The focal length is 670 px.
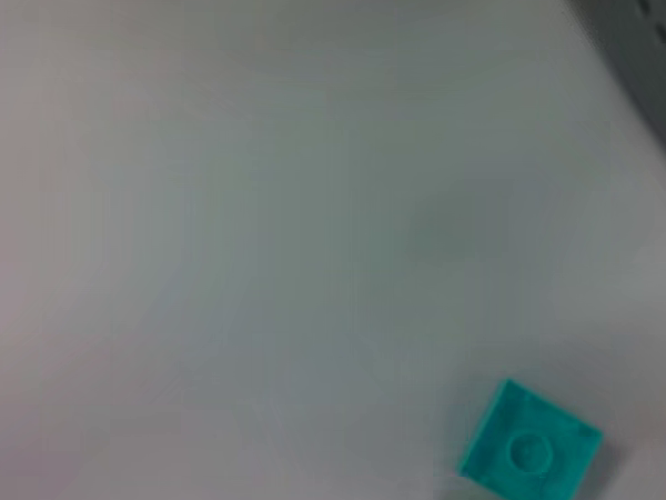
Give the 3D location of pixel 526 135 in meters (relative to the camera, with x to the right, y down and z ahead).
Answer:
(0.067, -0.040, 0.232)

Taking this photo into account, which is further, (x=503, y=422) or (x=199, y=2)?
(x=199, y=2)

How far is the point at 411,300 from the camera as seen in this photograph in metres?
0.222

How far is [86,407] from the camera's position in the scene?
21.8cm

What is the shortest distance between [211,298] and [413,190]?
0.253 feet

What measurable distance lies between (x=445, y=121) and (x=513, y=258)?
0.053 metres

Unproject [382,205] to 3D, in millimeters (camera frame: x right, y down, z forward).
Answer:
(17, -15, 228)

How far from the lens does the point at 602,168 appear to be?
0.229 m

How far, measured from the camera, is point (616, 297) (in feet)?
0.727

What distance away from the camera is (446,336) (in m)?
0.220

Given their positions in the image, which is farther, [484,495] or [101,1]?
[101,1]

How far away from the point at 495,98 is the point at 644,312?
0.285ft

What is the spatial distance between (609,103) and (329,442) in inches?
5.83

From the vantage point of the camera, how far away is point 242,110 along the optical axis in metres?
0.235

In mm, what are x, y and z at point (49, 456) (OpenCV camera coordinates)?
(-90, 65, 215)

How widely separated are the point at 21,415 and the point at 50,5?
143 millimetres

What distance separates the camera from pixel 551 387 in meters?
0.217

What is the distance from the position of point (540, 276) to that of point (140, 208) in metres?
0.136

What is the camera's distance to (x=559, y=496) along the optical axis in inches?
7.96

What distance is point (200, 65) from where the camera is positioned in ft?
0.783
